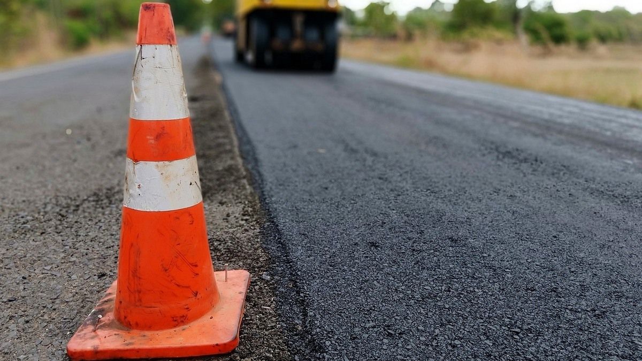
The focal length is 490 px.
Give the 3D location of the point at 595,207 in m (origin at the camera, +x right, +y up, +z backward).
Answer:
(1.54, -0.15, -2.74)

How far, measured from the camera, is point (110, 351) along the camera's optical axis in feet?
5.08

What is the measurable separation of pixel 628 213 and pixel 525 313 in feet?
4.44

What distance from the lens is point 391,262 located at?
83.0 inches

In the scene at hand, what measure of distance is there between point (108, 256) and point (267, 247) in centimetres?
72

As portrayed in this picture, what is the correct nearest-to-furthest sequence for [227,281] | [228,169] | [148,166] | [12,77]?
[148,166] → [227,281] → [228,169] → [12,77]

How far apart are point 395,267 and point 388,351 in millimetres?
562

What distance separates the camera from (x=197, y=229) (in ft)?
5.71

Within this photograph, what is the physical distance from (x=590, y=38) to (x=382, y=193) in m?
45.9

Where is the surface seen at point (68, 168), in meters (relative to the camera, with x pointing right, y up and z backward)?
(-1.90, 0.09, -3.67)

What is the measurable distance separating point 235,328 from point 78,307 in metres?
0.65

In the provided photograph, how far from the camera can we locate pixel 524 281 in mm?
1948

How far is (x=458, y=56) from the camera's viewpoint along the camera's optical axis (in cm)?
1969

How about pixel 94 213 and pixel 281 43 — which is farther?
pixel 281 43

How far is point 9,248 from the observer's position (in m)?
2.31

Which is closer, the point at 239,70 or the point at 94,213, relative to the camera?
the point at 94,213

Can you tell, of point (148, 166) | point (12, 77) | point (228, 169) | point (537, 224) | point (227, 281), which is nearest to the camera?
point (148, 166)

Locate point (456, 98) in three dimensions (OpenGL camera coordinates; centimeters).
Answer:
(210, 127, -761)

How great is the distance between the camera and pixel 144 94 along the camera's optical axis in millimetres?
1623

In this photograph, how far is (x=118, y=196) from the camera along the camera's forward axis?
304 centimetres

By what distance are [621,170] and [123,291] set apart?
3359 mm

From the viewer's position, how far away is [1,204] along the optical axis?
2928 mm
